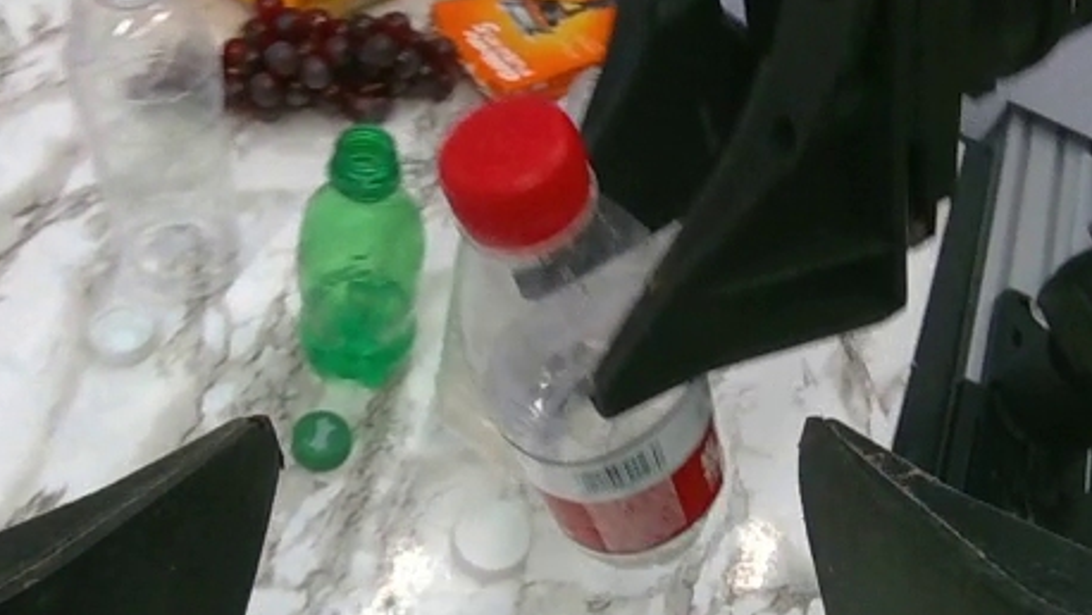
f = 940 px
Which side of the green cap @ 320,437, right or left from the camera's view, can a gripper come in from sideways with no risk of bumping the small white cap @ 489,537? left
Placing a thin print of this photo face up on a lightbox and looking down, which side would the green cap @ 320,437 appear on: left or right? left
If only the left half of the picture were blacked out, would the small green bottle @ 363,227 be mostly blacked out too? yes
